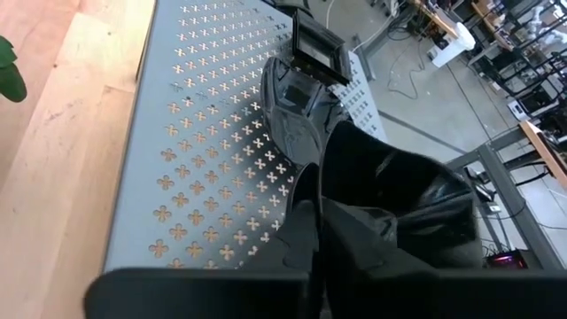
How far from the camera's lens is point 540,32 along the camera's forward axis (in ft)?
14.702

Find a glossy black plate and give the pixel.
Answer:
[391,190]

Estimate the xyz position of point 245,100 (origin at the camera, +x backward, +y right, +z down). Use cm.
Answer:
(-20.2, -2.8, -4.3)

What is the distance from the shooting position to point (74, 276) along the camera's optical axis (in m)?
0.227

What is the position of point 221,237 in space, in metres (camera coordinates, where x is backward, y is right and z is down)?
(-0.145, -0.032, 0.038)

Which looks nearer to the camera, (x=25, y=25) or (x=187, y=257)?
(x=187, y=257)

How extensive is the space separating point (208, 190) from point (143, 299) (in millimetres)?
119

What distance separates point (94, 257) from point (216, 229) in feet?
0.537

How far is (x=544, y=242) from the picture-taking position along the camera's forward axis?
68.46 inches

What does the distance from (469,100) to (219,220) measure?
4989 millimetres

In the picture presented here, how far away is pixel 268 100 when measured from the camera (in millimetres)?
187

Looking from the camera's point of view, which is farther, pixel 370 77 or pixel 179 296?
pixel 370 77

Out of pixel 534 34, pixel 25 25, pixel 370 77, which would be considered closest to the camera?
pixel 25 25

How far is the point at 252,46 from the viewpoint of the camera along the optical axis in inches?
9.31

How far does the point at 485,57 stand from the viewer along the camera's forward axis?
4.999 metres

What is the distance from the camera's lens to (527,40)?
4.631m

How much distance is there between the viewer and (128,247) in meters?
0.120

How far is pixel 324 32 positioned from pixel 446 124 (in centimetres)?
352.2
